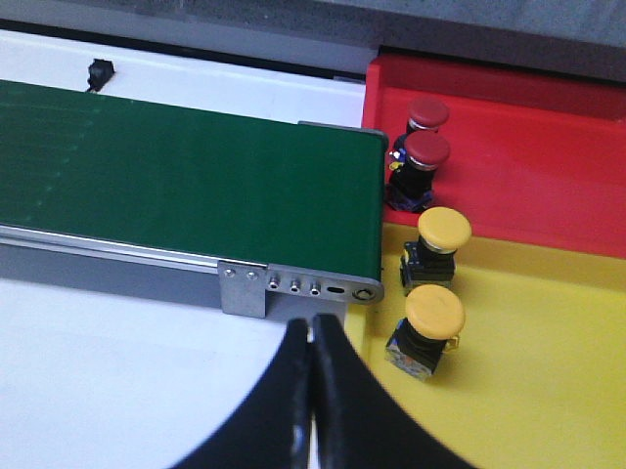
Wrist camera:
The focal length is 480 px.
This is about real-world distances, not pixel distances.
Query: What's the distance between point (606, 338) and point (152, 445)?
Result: around 346 mm
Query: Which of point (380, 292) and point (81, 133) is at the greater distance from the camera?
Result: point (81, 133)
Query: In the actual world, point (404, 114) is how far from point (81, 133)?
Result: around 334 mm
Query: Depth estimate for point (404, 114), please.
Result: around 546 mm
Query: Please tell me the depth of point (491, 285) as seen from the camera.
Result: around 407 mm
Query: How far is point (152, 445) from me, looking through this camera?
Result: around 310 mm
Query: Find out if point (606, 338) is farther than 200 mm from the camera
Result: yes
